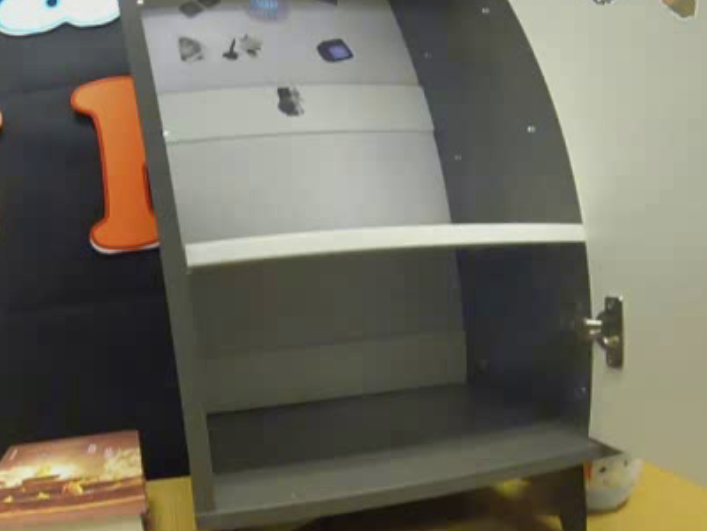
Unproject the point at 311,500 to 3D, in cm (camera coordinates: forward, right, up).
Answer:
(36.0, -2.1, -18.1)

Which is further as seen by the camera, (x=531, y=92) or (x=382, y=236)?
(x=531, y=92)

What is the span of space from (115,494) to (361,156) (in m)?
0.520

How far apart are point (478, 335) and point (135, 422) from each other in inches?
19.84

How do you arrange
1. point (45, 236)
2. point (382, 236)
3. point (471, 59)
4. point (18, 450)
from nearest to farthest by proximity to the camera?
1. point (382, 236)
2. point (18, 450)
3. point (471, 59)
4. point (45, 236)

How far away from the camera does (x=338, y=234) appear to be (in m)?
0.395

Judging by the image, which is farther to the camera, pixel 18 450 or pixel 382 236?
pixel 18 450

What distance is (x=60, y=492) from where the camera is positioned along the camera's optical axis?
16.08 inches

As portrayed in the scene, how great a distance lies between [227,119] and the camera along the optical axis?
2.149ft

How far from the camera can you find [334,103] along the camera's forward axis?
2.289 ft

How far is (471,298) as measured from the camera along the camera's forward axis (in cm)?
68.0

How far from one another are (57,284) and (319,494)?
556 millimetres

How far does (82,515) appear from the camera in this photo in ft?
1.202

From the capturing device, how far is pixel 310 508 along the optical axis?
0.357m

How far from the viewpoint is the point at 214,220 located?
64.6cm

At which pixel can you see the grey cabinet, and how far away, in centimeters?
[349, 461], 43.9 centimeters

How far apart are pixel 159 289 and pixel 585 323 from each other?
0.568 m

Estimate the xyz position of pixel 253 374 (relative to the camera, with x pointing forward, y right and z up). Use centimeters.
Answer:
(61.5, -11.1, -13.8)
